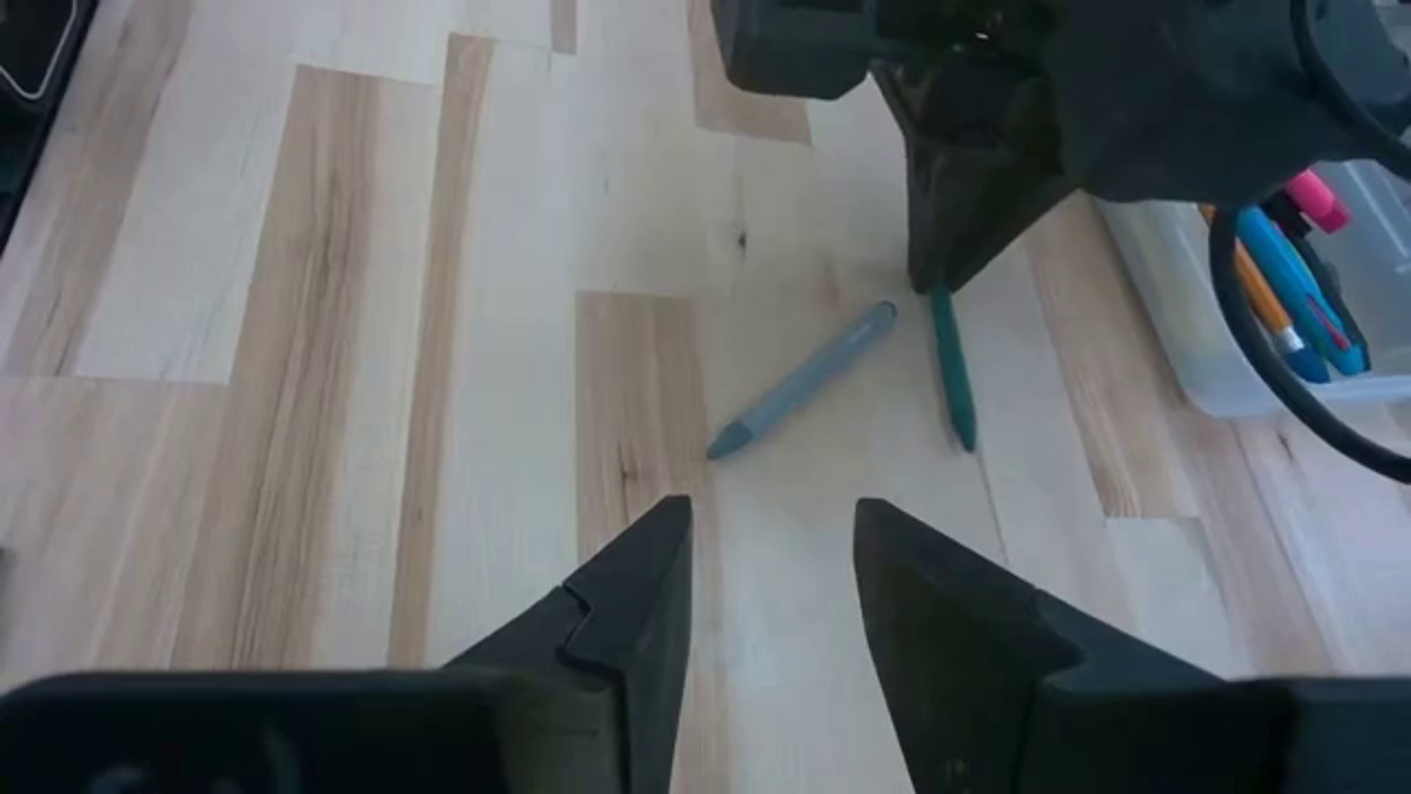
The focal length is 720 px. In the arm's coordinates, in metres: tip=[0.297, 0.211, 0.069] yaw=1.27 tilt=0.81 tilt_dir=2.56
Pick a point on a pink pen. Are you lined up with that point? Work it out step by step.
Pink pen: pixel (1315, 190)
Where the gripper would land if lowered straight down: (654, 602)
Error right in the image ~ 0.274 m
Error up in the image ~ 0.178 m
Image right, in the arm's axes = (cos(yaw), sin(yaw)) = (cos(1.27), sin(1.27)) = (0.296, 0.955)
Image up, in the arm's axes = (-sin(yaw), cos(yaw)) = (-0.955, 0.296)
Move = error right * image right + error up * image up = 0.274 * (0.296, 0.955) + 0.178 * (-0.955, 0.296) = (-0.089, 0.314) m
Goal = tip + move = (0.297, 0.211) + (-0.089, 0.314) = (0.208, 0.525) m
Distance to move = sqrt((-0.089)**2 + 0.314**2) = 0.326 m
Lined up (within 0.02 m)? 0.326 >= 0.02, so no
